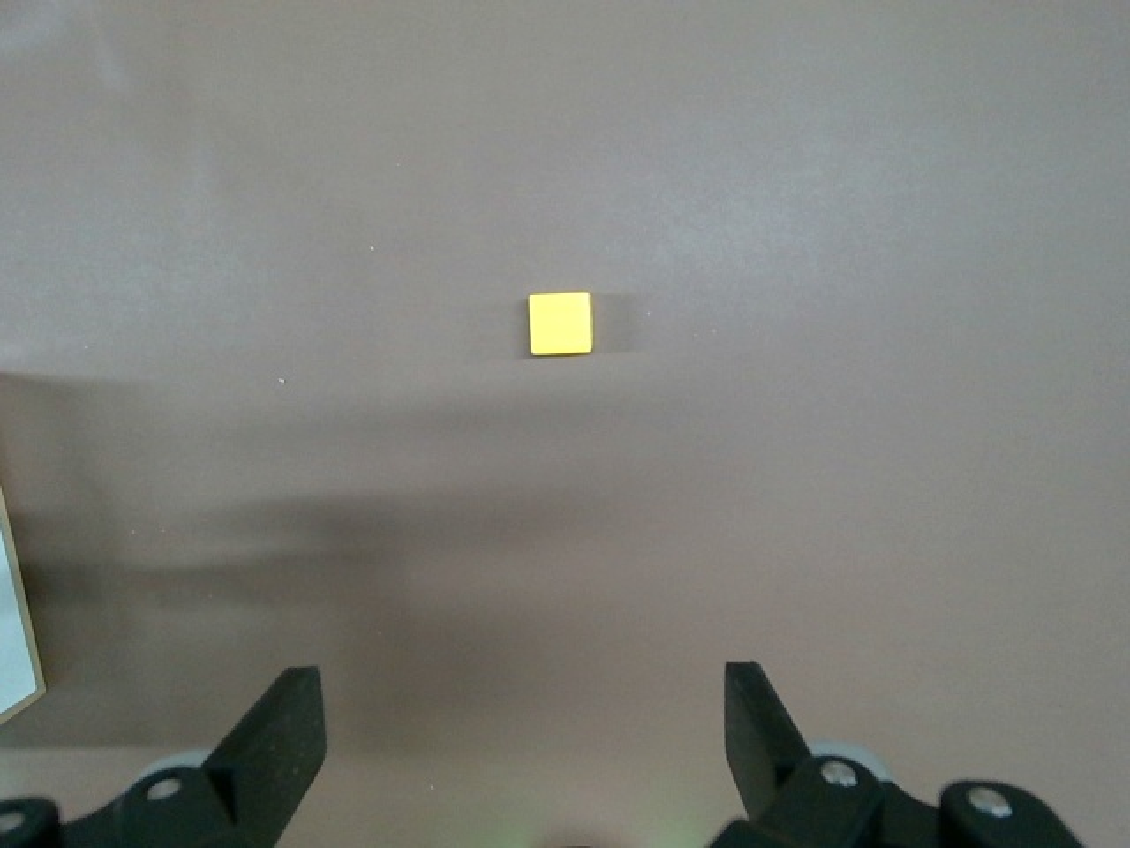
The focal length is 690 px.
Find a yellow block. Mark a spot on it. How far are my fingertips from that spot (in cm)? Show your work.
Where the fingertips would meet: at (524, 675), depth: about 16.4 cm
Yellow block: at (558, 313), depth: about 58.3 cm
Ahead = object depth - fingertip depth = 58.3 - 16.4 = 41.9 cm
Right of the fingertips: about 0.2 cm
Down from the fingertips: about -15.6 cm
Distance = sqrt(ahead^2 + right^2 + down^2) = sqrt(41.9^2 + 0.2^2 + (-15.6)^2) = 44.7 cm
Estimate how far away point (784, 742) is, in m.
0.117
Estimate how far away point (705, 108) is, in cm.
57.2
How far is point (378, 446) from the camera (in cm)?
65.2
